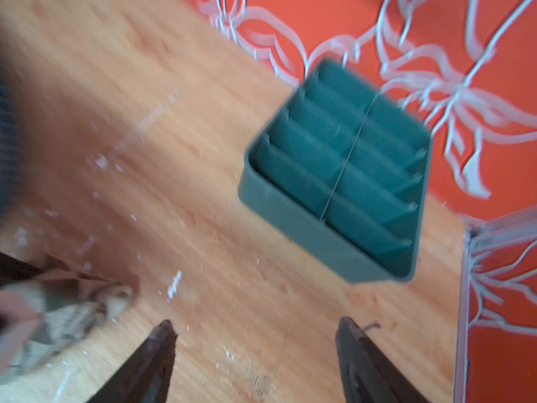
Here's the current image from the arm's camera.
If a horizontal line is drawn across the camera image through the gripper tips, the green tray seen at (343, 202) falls above it.
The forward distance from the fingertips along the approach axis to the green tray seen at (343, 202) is 8.0 inches.
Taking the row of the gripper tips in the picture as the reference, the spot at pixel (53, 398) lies below it.
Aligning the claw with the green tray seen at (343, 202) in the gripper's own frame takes 4.5 inches right and 1.9 inches down.
